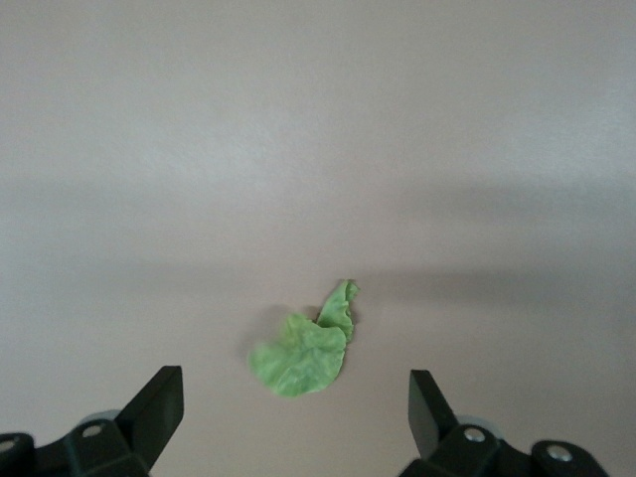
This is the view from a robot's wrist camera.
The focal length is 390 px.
- Say the depth of point (x=147, y=100). Answer in a sentence.
- It's 15.6 inches away.
- If I'm looking through this camera, how far away is point (x=498, y=393)? Tell me briefly.
- 16.1 inches from the camera.
- From the camera, how far is point (x=482, y=372)? Answer in a sentence.
- I'd estimate 16.0 inches.
- Tell me the distance between the camera and point (x=329, y=170). Tell me briefly.
- Approximately 15.3 inches.
